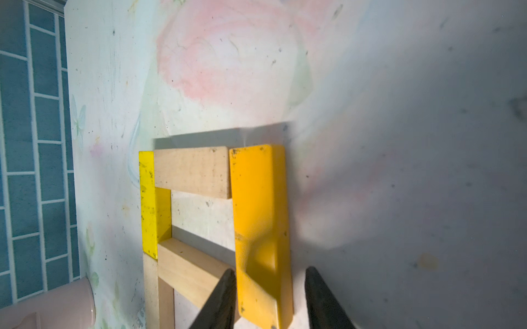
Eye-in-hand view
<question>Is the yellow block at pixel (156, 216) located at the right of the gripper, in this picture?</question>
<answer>no</answer>
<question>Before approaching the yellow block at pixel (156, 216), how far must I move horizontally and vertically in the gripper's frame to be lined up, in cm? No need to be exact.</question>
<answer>left 10 centimetres; down 2 centimetres</answer>
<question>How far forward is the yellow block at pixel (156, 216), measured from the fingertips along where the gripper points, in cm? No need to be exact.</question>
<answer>7 centimetres</answer>
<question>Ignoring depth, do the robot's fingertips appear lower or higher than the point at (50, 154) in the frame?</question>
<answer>lower</answer>
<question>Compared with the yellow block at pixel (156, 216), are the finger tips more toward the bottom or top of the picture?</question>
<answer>bottom</answer>
